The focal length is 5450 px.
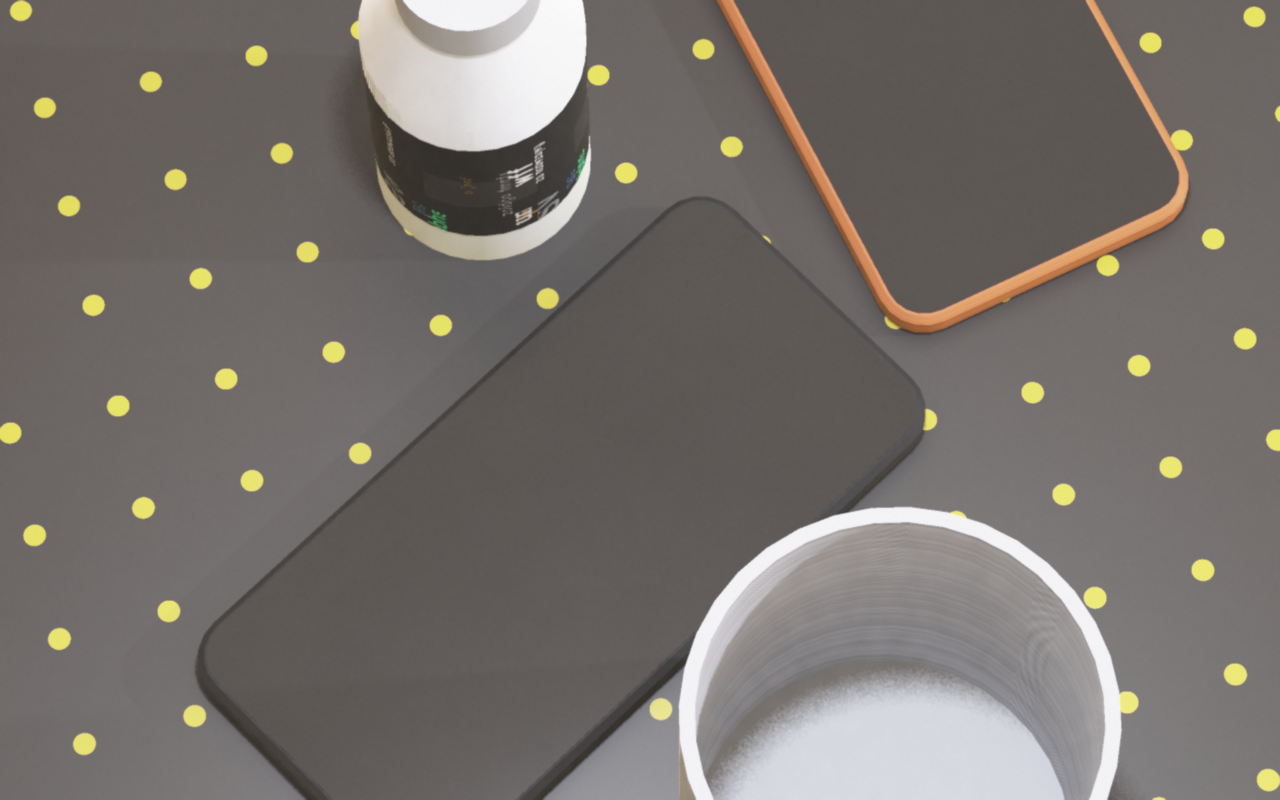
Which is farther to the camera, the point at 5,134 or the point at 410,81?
the point at 5,134

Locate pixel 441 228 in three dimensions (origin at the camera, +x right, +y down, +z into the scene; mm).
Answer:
(-43, -37, 1168)

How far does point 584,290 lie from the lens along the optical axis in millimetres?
1171

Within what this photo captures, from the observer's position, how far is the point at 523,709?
114.1cm

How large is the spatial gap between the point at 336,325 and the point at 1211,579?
196 mm

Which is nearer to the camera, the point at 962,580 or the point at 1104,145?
the point at 962,580

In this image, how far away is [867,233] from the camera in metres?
1.175

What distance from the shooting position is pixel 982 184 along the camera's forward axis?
3.866 feet

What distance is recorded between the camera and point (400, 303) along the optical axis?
3.868ft

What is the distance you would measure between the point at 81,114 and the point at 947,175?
19.0 centimetres

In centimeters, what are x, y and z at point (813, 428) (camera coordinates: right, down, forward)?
(3.7, 0.6, 116.0)

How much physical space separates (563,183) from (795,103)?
0.058m

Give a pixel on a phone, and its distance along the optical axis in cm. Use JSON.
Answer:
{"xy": [564, 525], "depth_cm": 115.4}

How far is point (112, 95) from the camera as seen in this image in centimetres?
119.5

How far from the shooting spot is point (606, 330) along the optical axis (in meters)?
1.168

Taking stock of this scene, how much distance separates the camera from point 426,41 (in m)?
1.094
